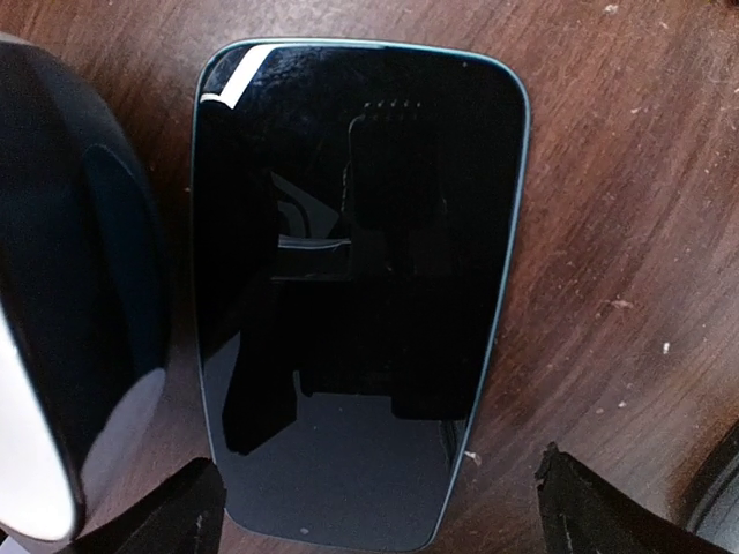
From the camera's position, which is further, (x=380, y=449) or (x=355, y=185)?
(x=380, y=449)

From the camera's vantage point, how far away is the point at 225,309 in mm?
89

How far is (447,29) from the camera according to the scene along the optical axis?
73 millimetres

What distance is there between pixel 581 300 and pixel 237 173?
87mm

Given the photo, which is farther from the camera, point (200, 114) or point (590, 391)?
point (590, 391)

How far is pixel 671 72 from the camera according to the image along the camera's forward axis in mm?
69

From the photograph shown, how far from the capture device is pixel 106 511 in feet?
0.466

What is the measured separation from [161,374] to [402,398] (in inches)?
2.24

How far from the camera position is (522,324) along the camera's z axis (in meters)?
0.093

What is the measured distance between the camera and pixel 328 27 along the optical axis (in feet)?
0.245

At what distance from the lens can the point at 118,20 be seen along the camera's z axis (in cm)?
7.4

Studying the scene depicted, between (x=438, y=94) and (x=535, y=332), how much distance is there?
62mm

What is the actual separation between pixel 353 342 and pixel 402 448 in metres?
0.035

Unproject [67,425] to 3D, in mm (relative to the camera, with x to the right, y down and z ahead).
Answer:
(-39, 19, 37)

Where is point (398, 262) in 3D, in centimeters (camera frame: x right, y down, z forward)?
(0.5, -0.2, 8.4)

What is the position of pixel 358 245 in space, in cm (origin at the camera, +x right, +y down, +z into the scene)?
(-0.4, -0.6, 8.3)

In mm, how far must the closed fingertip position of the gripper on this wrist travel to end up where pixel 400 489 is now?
17

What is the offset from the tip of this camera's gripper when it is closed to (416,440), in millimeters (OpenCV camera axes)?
(9, -10, 6)

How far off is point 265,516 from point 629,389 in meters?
0.124

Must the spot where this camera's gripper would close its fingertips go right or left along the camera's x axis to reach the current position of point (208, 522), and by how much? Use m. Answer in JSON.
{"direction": "left", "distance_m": 0.045}

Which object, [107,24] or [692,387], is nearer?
[107,24]

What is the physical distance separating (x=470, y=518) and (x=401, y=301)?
0.091m

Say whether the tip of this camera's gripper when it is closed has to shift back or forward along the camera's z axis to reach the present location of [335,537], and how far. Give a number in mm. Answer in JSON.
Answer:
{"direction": "forward", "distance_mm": 21}

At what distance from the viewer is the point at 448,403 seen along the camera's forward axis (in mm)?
93

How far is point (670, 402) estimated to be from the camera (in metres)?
0.098
